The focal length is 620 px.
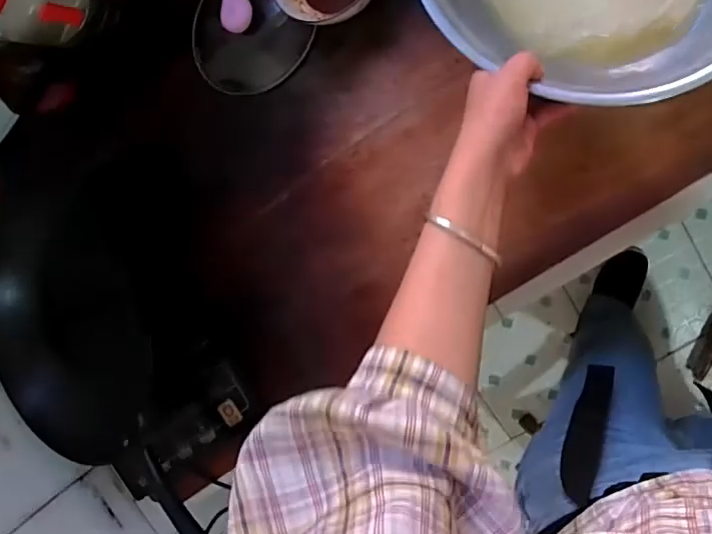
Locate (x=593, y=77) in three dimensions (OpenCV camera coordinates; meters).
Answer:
(0.194, -0.166, 0.485)

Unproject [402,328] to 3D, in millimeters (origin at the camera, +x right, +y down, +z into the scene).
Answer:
(30, 39, 393)

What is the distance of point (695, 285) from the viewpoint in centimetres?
121.7

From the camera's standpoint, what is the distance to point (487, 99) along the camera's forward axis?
426 millimetres

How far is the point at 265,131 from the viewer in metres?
0.659

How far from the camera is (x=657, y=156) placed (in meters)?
0.521

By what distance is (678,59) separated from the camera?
1.454ft

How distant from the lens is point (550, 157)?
0.539 metres

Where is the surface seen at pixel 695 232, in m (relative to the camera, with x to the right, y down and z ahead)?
(0.732, -0.083, 1.193)

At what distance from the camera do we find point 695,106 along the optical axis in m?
0.501

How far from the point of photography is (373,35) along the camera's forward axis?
61.4 cm

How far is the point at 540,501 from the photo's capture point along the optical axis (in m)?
0.502
